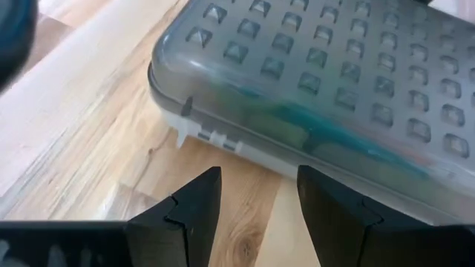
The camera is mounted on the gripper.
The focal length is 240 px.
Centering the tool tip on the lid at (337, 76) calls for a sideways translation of 32 millimeters right.
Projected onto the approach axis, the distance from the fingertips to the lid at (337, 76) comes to 10 millimeters.
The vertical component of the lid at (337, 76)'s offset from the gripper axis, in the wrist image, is 44 millimeters up.
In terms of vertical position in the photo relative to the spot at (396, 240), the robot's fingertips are further up.
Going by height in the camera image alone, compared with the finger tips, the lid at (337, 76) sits higher.
